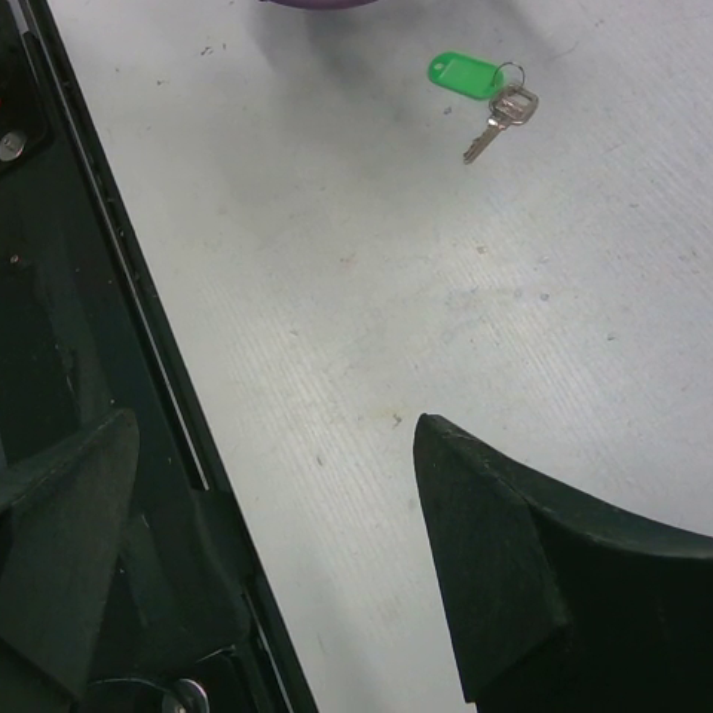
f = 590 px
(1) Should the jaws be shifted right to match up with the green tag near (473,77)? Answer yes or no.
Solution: Yes.
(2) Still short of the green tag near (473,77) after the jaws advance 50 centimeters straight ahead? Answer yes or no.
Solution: No.
